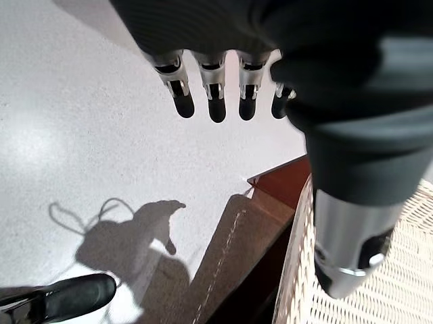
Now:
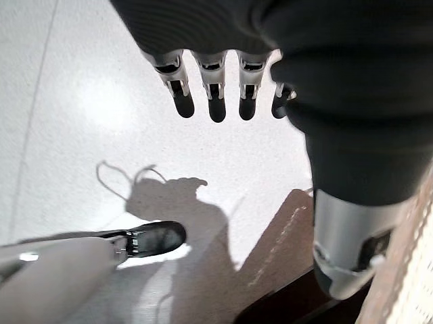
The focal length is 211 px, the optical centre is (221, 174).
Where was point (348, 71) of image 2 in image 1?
on the gripper
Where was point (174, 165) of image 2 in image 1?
[92, 195]
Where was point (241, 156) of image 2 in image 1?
[171, 172]
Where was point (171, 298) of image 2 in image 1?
out of view
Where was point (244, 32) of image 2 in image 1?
on the gripper
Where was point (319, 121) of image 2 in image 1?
on the gripper
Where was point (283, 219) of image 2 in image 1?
[225, 227]
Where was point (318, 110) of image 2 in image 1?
on the gripper
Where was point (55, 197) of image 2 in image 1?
out of view
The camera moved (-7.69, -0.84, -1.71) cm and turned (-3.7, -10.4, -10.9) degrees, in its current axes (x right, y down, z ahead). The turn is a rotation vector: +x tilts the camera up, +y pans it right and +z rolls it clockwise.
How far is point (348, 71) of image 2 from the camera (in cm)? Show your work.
In image 1: it moves with the camera, so can't triangulate
Depth ≈ 4.7 cm
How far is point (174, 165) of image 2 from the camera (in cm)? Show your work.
In image 1: (92, 195)
Lens distortion: small
Without the rotation = (92, 195) rotated by (3.7, 10.4, 10.9) degrees = (140, 161)
Shift in x = 140 − 174 = -34 px
Pixels from centre = 140 − 221 = -81 px
Depth = (focal length × move right − pixels from centre × move ahead) / shift = (211 × (-7.69) − (-81) × (-1.71)) / (-34) = (-1622.59 − 138.51) / (-34) = -1761.1 / (-34) = 51.8 cm
